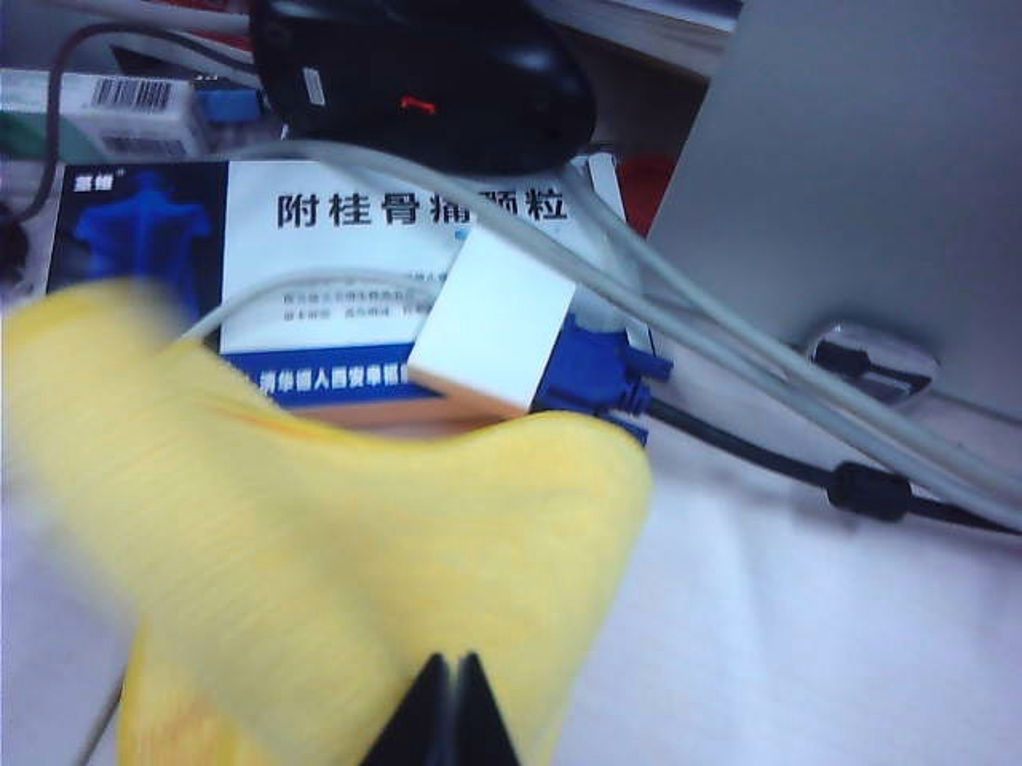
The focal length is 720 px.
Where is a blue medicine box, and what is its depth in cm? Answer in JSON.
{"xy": [384, 256], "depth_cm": 24.3}
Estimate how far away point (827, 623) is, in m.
0.232
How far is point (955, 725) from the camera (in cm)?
22.3
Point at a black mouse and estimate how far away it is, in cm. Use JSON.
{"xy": [415, 80], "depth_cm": 23.1}
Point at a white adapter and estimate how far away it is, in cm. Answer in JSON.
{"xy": [487, 321], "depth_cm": 22.2}
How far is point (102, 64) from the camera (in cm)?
26.0
